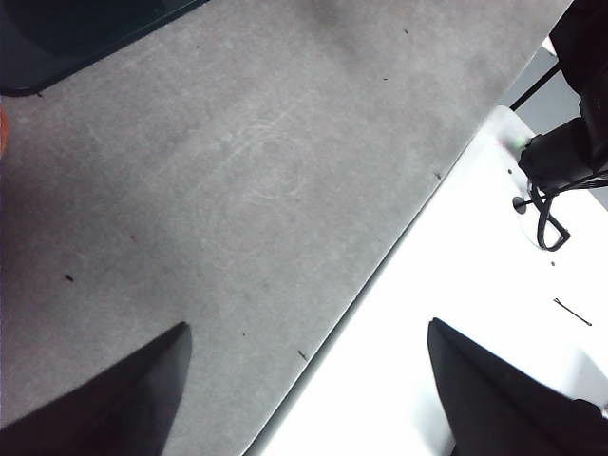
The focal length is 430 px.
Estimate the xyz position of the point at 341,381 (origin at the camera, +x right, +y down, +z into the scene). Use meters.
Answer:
(0.022, 0.112, 0.316)

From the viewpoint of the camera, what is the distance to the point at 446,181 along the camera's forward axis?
0.42 m

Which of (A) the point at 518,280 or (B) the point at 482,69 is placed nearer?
(A) the point at 518,280

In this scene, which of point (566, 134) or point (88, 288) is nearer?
point (88, 288)

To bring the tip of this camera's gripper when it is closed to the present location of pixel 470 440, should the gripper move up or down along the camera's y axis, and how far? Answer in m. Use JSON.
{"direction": "down", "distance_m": 0.017}

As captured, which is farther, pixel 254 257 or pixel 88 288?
pixel 254 257

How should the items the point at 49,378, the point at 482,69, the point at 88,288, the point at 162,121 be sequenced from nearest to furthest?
1. the point at 49,378
2. the point at 88,288
3. the point at 162,121
4. the point at 482,69

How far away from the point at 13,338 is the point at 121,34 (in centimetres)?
21.6

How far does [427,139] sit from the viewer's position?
42.2cm

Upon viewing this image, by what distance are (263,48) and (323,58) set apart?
5.8cm

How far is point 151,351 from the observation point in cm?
10.1

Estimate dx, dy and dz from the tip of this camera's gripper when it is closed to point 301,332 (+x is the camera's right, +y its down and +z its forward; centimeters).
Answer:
(-0.8, 4.5, 18.9)

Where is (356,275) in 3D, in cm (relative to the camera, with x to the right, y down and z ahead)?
(3.7, 3.8, 34.5)

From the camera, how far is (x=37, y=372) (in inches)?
9.42

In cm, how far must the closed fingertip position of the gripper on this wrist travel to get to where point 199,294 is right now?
18.3

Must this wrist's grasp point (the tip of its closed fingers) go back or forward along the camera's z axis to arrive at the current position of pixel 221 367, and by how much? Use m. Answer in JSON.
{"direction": "forward", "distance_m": 0.159}

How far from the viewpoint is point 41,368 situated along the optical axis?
24.1 centimetres

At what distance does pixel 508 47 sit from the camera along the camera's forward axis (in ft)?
1.72

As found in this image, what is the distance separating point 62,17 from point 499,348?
0.43 meters

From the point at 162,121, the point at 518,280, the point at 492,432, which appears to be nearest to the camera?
the point at 492,432

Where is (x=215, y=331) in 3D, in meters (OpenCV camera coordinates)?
(-0.064, 0.068, 0.287)

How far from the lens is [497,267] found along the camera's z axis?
0.42 m

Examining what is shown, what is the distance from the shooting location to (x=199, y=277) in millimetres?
292

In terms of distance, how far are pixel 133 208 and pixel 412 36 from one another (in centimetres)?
33.9

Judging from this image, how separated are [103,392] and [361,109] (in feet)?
1.16

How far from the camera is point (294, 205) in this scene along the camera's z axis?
33.9cm

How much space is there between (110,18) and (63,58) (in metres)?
0.05
